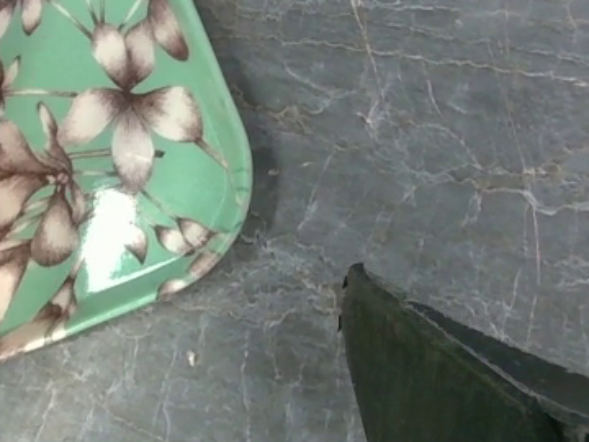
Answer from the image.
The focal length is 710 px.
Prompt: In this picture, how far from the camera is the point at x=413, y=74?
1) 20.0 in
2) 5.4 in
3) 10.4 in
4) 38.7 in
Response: 3)

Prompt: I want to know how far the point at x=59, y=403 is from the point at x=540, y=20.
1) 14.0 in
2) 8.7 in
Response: 2)

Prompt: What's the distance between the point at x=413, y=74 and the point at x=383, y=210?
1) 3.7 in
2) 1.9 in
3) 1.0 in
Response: 2)

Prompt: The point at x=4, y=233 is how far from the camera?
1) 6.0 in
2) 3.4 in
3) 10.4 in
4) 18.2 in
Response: 3)

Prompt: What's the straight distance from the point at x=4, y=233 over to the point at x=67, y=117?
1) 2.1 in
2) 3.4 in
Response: 1)

